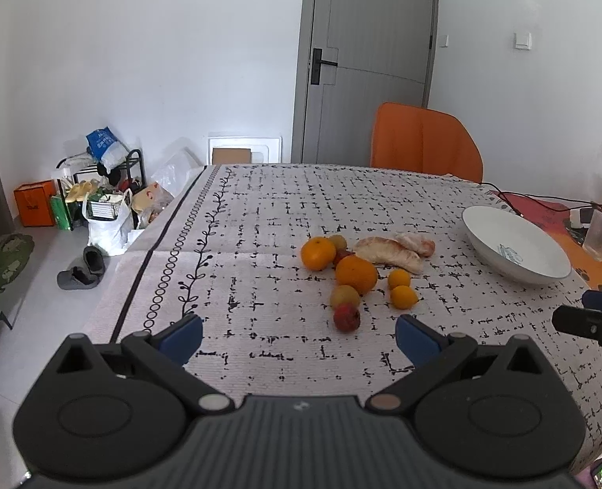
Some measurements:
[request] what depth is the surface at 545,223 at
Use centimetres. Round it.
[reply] 53 cm
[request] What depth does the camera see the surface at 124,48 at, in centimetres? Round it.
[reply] 127 cm
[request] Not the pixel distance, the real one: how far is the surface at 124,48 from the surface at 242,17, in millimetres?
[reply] 768 mm
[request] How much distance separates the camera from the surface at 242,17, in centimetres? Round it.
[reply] 130 cm
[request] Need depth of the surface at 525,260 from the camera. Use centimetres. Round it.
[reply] 36 cm
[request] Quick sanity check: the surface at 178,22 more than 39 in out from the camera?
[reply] yes
